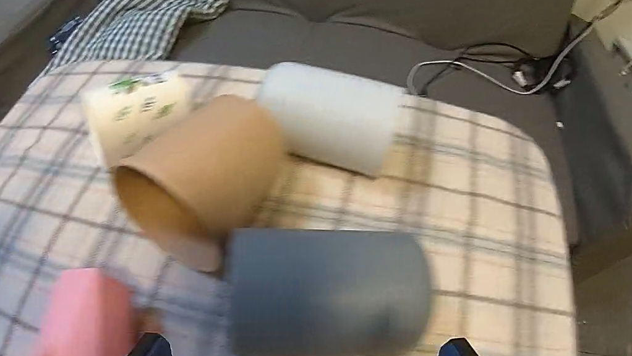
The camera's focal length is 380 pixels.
Since the plain white cup located at column 331, row 116 won't move, the white printed cup located at column 133, row 113 must go to the right in the image to meet it.
As the camera sees it, getting the pink cup located at column 80, row 339 to the brown paper cup located at column 201, row 178 takes a move of 0.062 metres right, 0.083 metres up and 0.025 metres forward.
The answer for where the brown paper cup located at column 201, row 178 is vertically in the image relative to the grey-blue cup located at column 328, row 293 is up.
Compared with the brown paper cup located at column 201, row 178, the grey-blue cup located at column 328, row 293 sits to the right in the photo.
